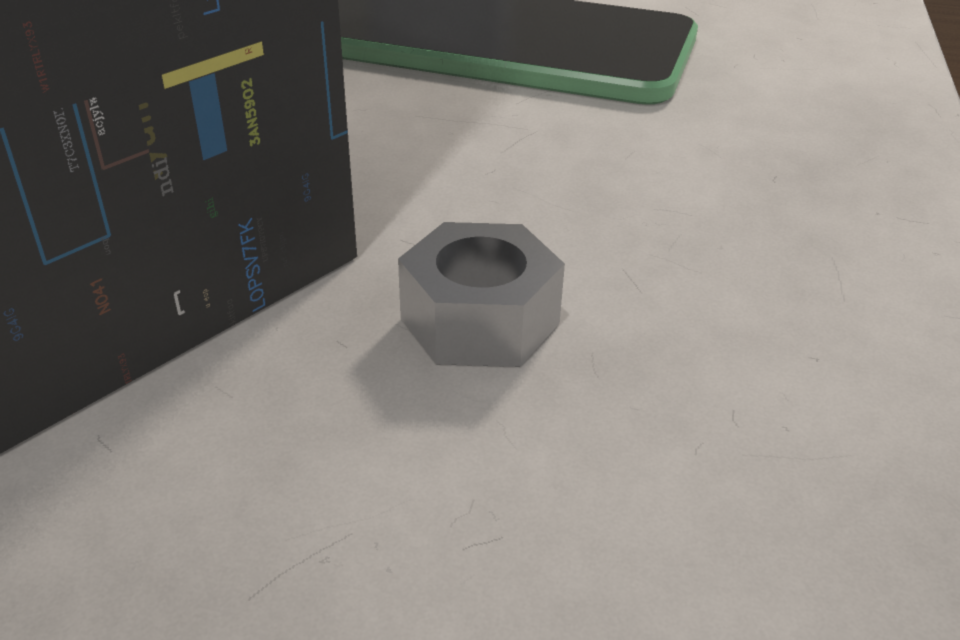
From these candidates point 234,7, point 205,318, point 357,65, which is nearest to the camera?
point 234,7

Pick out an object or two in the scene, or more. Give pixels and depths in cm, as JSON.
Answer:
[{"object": "nut", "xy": [476, 312], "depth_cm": 19.4}]

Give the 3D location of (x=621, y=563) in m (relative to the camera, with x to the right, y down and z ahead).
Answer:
(0.025, 0.042, 0.162)

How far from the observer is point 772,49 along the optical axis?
1.162ft

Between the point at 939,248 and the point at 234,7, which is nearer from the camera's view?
the point at 234,7

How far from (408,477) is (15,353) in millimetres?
77

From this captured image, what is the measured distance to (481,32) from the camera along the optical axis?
340 millimetres

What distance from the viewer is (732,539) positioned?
16.6 centimetres

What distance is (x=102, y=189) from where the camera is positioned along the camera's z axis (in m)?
0.172

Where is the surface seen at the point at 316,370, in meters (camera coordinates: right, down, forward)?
(-0.035, 0.011, 0.201)

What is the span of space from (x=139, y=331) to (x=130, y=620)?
6.4 centimetres

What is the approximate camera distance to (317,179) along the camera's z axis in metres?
0.213

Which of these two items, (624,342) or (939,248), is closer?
(624,342)

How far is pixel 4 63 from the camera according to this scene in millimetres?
149

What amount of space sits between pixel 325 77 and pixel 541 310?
0.069 metres

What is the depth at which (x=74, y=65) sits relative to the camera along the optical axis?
0.158 m

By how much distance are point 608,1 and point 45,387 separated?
296 millimetres

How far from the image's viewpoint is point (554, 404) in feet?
0.635
